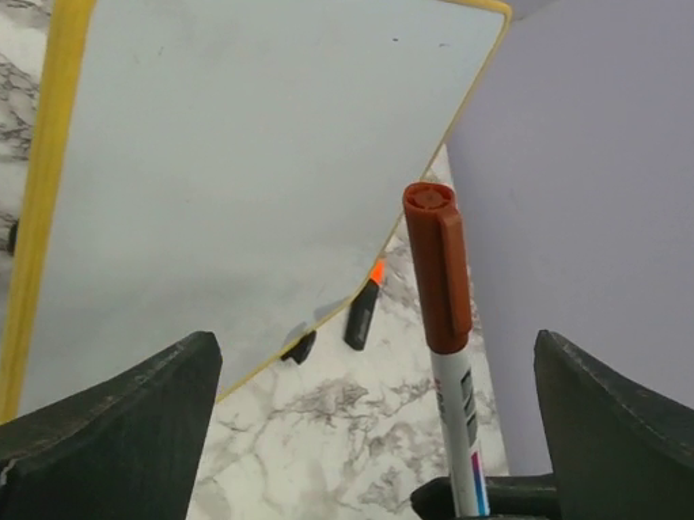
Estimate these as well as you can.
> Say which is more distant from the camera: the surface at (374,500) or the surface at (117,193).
the surface at (374,500)
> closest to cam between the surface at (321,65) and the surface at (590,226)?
the surface at (321,65)
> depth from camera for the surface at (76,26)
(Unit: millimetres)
approx. 137 millimetres
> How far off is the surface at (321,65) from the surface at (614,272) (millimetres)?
approx. 639 millimetres
